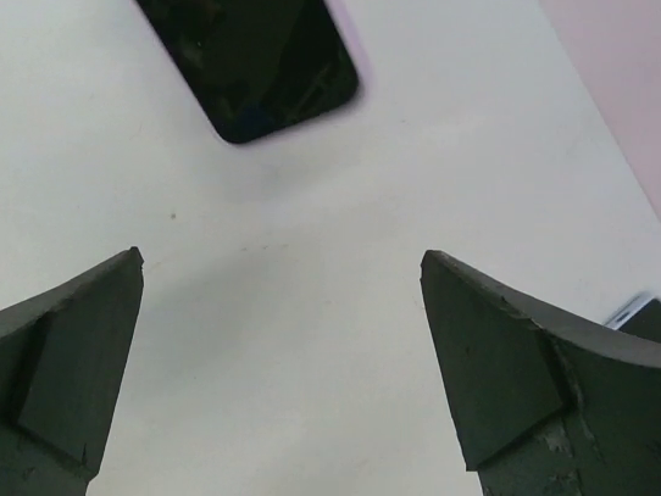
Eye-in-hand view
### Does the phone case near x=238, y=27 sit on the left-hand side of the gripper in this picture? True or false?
True.

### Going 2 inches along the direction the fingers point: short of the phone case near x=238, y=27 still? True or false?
True.

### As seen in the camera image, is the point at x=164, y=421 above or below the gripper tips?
Below.

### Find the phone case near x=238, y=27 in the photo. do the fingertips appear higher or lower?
Lower.

